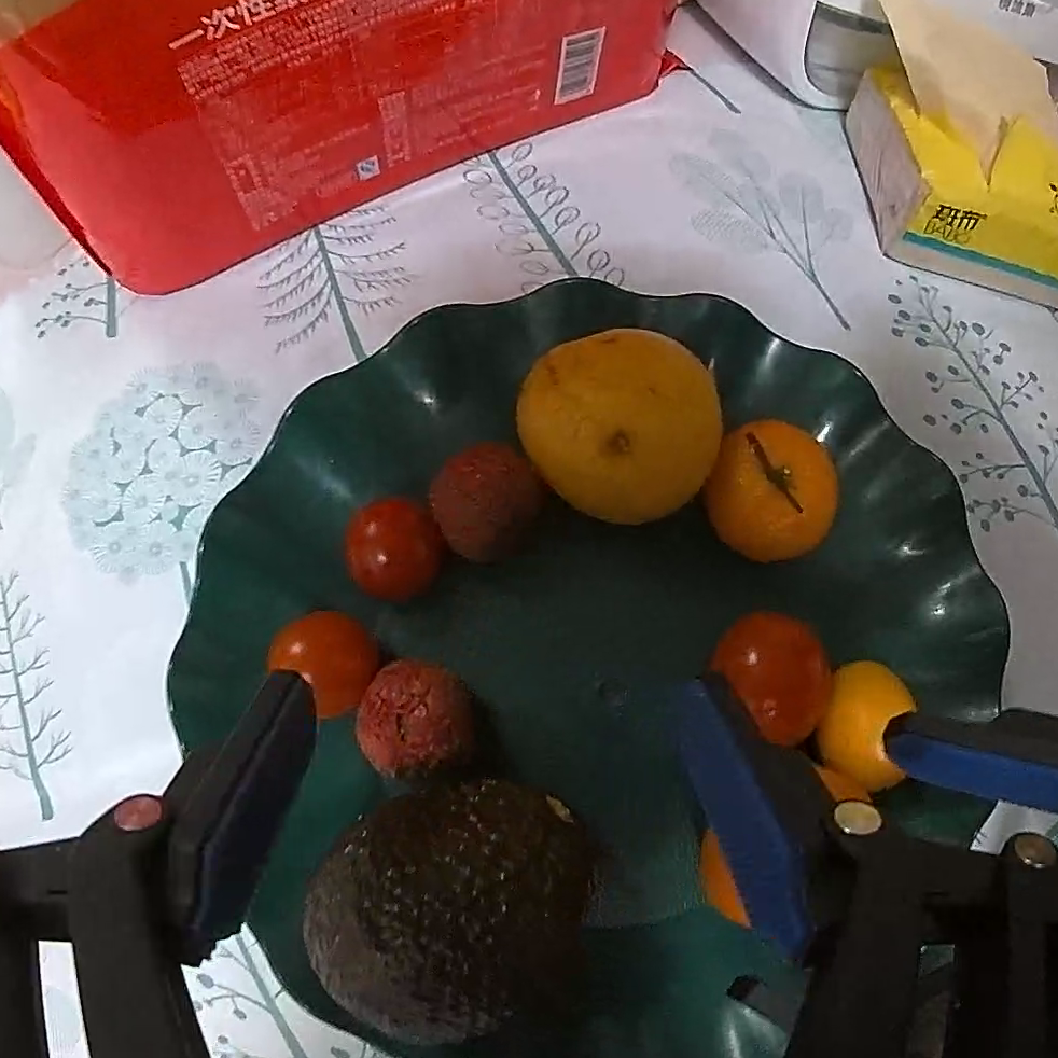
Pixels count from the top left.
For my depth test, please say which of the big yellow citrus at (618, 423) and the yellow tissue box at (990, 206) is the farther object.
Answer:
the yellow tissue box
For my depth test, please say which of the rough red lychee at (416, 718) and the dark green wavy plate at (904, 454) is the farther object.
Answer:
the dark green wavy plate
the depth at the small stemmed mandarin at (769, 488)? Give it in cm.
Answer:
16.2 cm
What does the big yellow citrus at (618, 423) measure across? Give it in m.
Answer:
0.053 m
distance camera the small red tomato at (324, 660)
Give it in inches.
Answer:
6.4 in
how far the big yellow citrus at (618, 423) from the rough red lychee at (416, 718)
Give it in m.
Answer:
0.085 m
